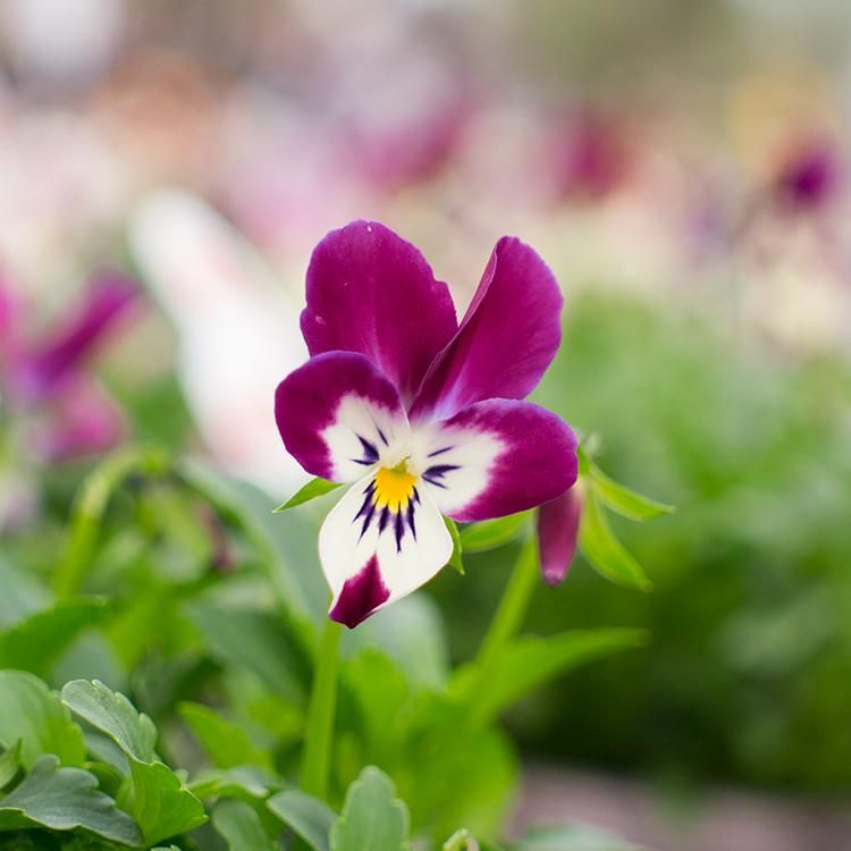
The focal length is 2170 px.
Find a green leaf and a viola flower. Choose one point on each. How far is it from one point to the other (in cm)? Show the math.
Green leaf: at (541, 664), depth: about 27.4 cm
Viola flower: at (421, 405), depth: about 22.1 cm
Difference in the image plane: about 3.6 cm
Depth difference = 27.4 - 22.1 = 5.3 cm
Total distance = sqrt(difference in the image plane^2 + depth difference^2) = sqrt(3.6^2 + 5.3^2) = 6.4 cm
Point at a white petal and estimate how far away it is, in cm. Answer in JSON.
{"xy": [378, 554], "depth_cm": 21.2}
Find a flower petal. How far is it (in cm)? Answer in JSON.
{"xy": [497, 336], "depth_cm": 22.0}
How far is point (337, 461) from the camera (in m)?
0.214
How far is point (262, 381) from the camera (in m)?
0.393
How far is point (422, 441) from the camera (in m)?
0.220
